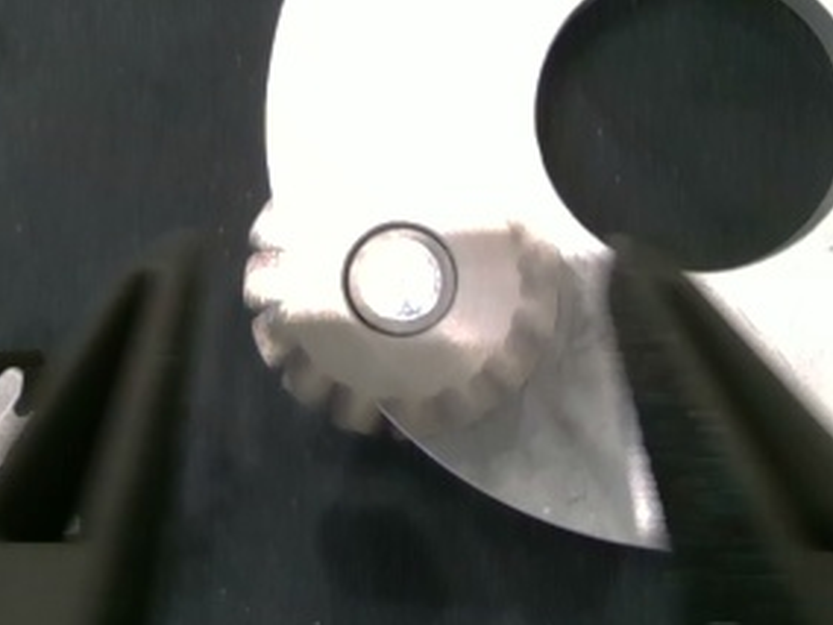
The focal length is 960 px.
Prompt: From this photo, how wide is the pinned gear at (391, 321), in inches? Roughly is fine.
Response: Around 1 in, I'd say.

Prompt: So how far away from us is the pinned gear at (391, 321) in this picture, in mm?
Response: Its depth is about 122 mm.

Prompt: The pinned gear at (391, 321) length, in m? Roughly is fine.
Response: About 0.04 m, I think.

